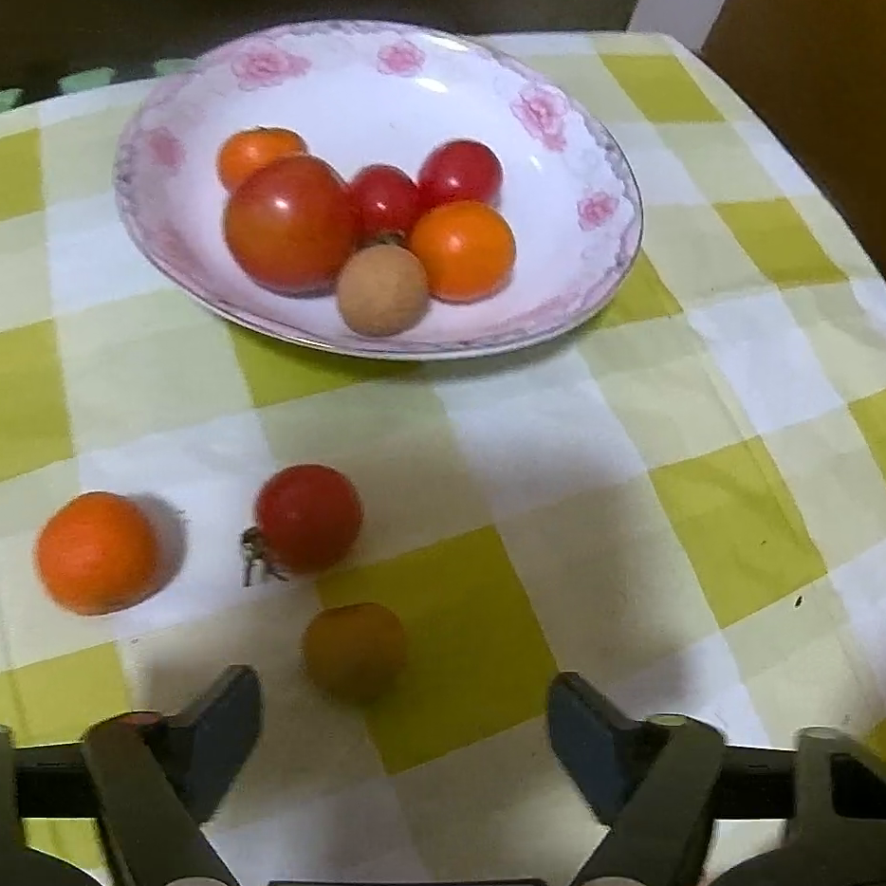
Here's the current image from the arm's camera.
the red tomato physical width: 0.028 m
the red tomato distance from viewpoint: 0.178 m
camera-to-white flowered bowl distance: 0.232 m
